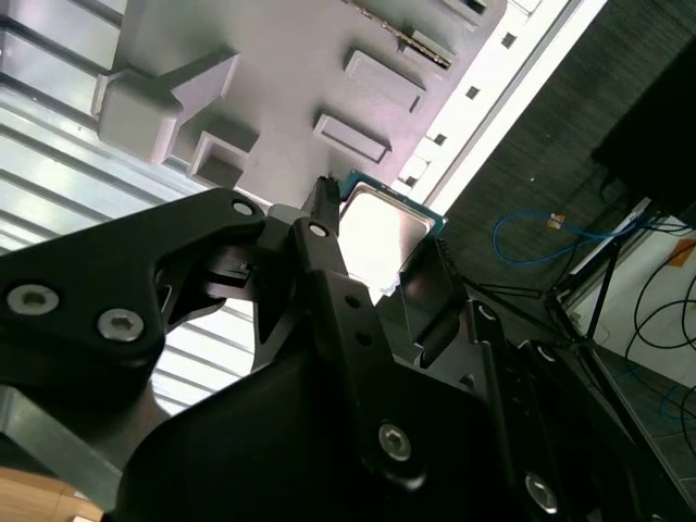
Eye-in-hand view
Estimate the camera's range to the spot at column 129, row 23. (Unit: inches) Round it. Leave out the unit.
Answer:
11
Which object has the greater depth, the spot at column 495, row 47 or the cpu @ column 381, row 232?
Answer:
spot at column 495, row 47
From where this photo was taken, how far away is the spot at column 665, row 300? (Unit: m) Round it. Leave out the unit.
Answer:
1.30
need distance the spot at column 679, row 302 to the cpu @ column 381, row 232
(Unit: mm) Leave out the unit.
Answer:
1539
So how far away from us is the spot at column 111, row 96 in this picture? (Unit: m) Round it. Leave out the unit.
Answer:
0.17
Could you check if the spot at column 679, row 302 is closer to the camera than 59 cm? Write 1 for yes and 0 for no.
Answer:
0
